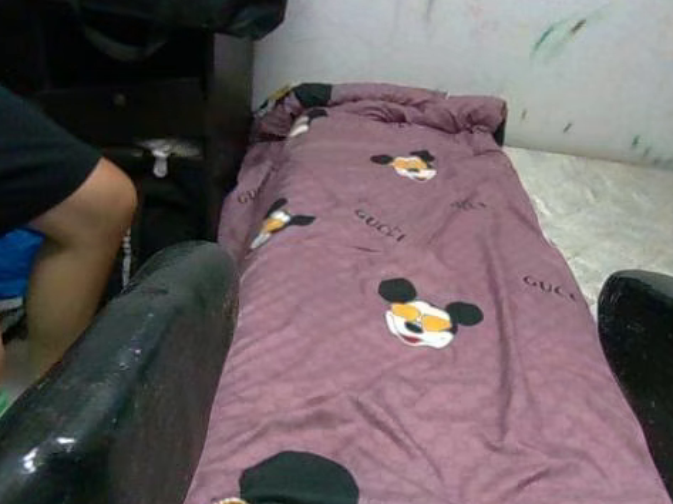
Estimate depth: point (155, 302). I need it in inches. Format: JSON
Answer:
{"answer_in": 3.0}
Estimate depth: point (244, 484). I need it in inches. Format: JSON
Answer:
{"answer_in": 20.5}
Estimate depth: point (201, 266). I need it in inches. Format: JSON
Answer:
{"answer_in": 3.5}
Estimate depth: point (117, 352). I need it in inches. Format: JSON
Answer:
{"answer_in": 2.6}
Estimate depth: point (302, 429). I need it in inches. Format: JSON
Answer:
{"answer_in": 22.7}
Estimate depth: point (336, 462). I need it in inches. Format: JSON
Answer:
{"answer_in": 21.4}
